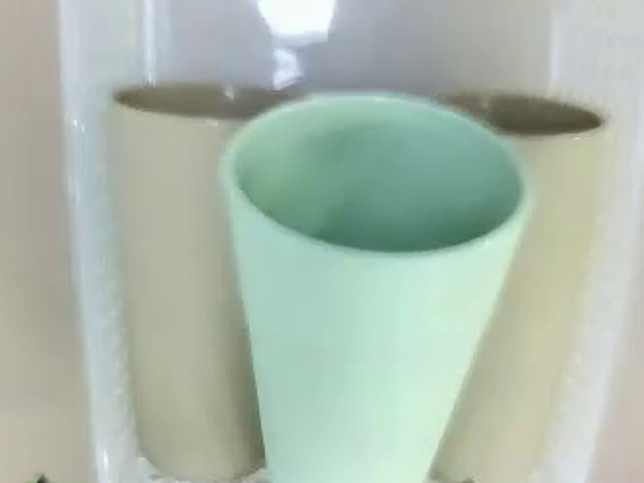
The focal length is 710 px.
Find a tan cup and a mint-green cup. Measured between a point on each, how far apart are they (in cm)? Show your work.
Tan cup: pixel (195, 401), depth ≈ 28.3 cm
Mint-green cup: pixel (377, 209), depth ≈ 24.2 cm
Gap in the image plane ≈ 9.8 cm
Depth gap = 28.3 - 24.2 = 4.1 cm
Distance = √(gap in the image plane² + depth gap²) = √(9.8² + 4.1²) = 10.6 cm
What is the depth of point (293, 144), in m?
0.227
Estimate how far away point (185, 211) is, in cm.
24.2
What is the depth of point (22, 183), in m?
0.353
